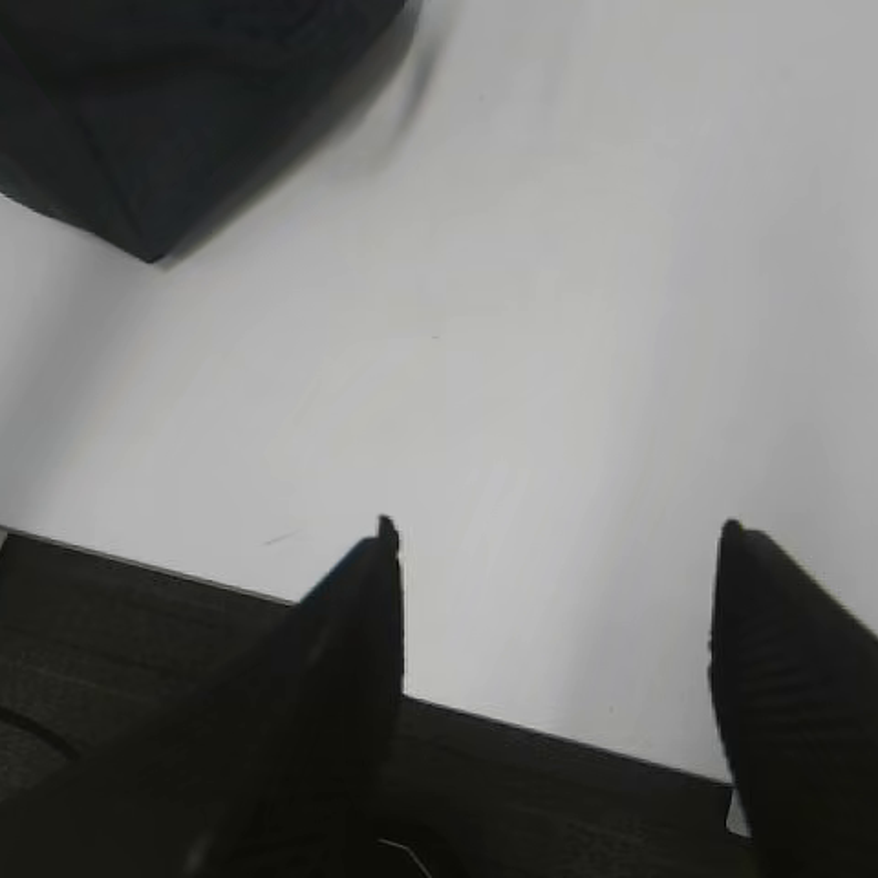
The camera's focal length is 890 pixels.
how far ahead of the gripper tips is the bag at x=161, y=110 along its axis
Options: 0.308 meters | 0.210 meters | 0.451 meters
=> 0.308 meters
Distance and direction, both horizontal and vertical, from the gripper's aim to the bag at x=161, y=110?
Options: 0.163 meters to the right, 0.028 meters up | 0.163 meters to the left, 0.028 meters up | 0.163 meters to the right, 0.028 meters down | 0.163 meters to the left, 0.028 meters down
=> 0.163 meters to the left, 0.028 meters up
